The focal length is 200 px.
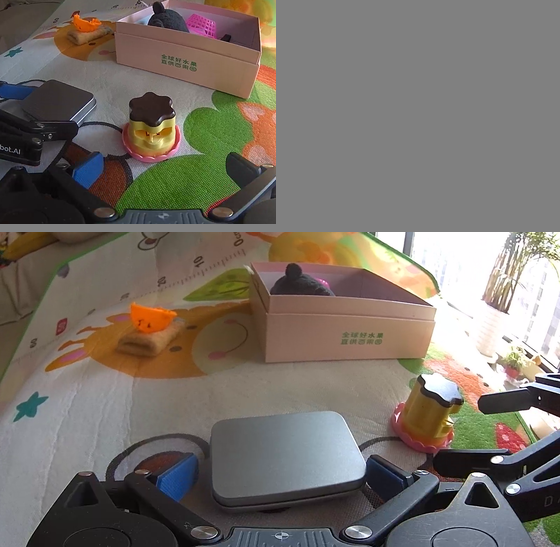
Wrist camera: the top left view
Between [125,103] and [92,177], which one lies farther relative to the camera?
[125,103]

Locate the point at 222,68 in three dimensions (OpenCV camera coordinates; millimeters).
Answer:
(101, -52, 221)

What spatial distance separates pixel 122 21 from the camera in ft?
0.88

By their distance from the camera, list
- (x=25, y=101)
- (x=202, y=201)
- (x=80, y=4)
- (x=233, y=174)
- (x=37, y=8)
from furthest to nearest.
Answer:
(x=37, y=8) → (x=80, y=4) → (x=25, y=101) → (x=202, y=201) → (x=233, y=174)

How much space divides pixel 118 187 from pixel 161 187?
36 millimetres

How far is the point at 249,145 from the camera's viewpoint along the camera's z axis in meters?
0.18

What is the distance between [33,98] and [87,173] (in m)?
0.16

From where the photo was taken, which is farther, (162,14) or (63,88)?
(162,14)

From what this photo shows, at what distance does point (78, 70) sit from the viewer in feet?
0.98

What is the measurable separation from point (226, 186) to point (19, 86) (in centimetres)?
25.8

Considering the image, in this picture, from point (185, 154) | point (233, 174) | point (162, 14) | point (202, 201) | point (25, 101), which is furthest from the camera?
point (162, 14)

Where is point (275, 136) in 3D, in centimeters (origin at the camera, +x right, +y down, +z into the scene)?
(14.9, 2.9, 18.2)

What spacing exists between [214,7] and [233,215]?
1.300ft

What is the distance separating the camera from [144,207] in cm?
14.3

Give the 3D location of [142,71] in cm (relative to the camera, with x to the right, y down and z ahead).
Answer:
(0.6, -5.8, 28.3)

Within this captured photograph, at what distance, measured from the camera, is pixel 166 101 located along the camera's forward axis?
16.5 cm

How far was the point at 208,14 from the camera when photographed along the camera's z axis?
35.5 cm

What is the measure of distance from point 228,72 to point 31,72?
306mm

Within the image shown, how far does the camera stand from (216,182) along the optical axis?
15.4 cm

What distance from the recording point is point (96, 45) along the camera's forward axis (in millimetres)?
365

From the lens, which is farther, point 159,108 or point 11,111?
point 11,111

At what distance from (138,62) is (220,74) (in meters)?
0.12

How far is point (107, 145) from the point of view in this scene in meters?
0.19
